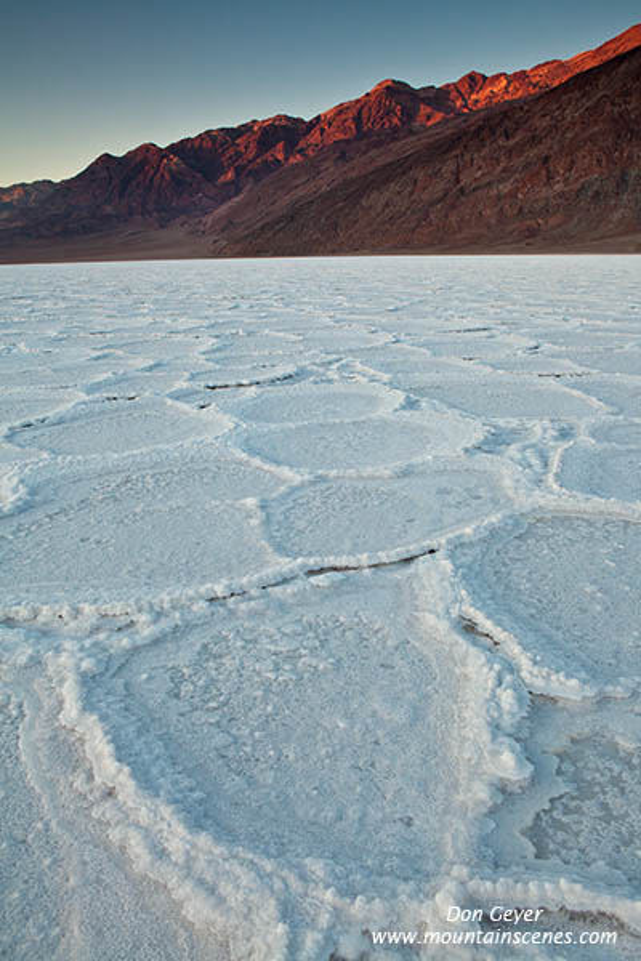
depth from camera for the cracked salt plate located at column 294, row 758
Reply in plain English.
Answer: 2.36 m, roughly.
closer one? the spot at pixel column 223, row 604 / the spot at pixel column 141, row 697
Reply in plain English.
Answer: The spot at pixel column 141, row 697 is closer.
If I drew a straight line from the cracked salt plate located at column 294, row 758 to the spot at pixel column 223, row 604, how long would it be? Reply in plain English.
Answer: Roughly 0.88 m.
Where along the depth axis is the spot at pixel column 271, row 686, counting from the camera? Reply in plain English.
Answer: Roughly 2.67 m from the viewpoint.
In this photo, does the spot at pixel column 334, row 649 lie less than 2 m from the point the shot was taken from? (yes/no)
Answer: No
